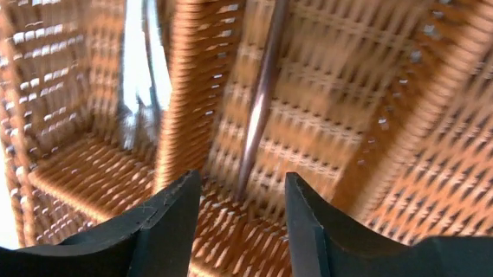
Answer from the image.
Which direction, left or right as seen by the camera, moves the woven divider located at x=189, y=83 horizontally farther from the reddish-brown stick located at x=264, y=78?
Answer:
left
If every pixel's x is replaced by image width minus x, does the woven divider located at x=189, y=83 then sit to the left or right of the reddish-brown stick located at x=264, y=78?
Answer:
right
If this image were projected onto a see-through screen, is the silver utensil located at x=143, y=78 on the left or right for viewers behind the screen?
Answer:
right
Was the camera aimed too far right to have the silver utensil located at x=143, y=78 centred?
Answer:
yes
